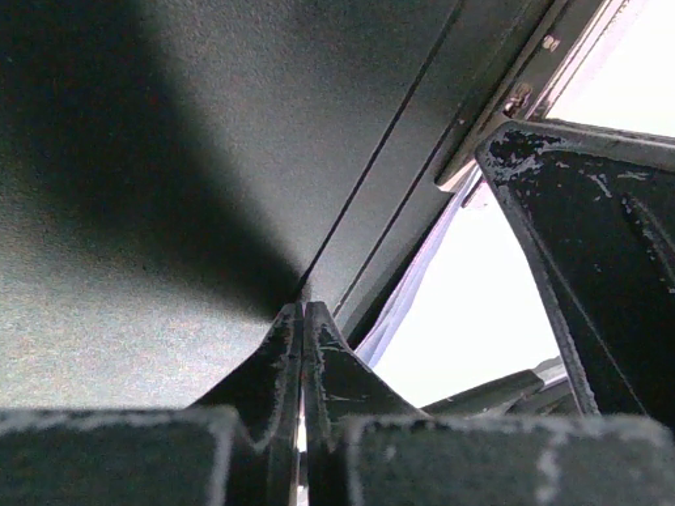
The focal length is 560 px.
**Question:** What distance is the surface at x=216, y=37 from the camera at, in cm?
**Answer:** 8.4 centimeters

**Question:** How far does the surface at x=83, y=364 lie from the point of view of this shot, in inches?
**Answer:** 4.7 inches

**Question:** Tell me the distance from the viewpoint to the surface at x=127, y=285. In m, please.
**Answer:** 0.109 meters

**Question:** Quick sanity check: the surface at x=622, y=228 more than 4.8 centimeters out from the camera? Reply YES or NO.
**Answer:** YES

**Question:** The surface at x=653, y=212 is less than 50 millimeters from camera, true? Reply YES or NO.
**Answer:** NO

